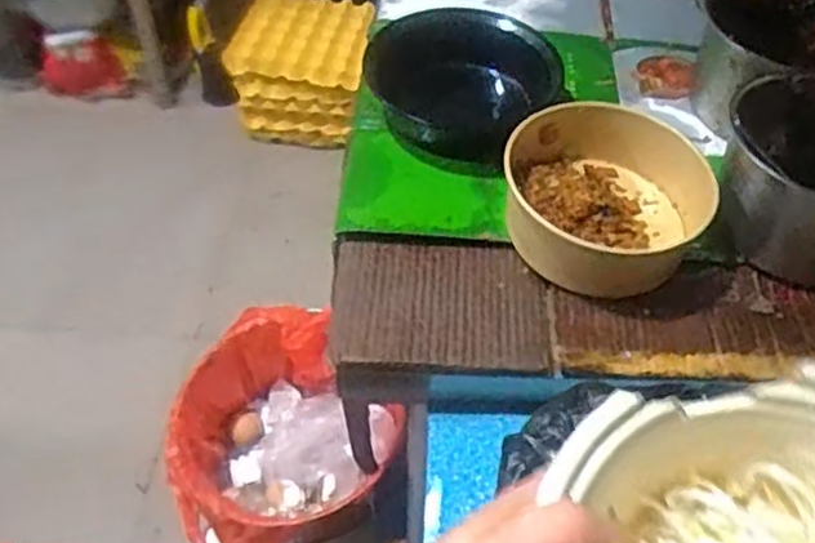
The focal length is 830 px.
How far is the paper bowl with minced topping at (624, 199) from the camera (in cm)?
66.0
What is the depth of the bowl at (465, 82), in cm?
73.7
